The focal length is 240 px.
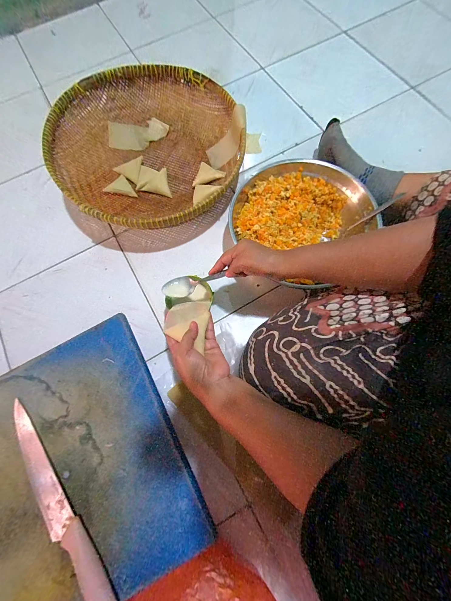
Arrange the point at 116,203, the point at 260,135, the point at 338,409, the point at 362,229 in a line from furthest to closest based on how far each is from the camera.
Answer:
1. the point at 260,135
2. the point at 116,203
3. the point at 362,229
4. the point at 338,409

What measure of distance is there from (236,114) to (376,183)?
0.345 metres

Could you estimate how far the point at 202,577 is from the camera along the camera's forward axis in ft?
1.004

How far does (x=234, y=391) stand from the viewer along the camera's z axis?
0.324m

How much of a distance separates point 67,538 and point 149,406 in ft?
0.549

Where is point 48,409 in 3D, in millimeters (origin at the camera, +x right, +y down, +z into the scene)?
(-252, 155, 341)

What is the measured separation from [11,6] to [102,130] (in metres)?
0.629

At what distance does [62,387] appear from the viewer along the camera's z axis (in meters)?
0.350

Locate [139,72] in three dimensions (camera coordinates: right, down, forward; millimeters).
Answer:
(-210, -559, 587)

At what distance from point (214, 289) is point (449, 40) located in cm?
112.3

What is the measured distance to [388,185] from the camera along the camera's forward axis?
0.493 m

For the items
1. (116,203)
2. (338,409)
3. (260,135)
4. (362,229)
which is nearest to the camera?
(338,409)

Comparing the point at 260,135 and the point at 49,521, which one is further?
the point at 260,135

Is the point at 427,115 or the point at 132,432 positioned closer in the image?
the point at 132,432

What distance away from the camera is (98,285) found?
533mm

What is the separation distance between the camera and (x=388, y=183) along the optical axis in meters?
0.495

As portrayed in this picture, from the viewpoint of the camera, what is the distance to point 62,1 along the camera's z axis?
0.804 metres

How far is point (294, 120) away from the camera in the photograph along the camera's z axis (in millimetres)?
650

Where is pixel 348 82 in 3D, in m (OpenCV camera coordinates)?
(0.376, -0.669, 0.734)

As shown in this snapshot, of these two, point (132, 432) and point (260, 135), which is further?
point (260, 135)

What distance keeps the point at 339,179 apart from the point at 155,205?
1.367ft

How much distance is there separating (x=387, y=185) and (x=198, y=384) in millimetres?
538

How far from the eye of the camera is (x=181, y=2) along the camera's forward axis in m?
0.786
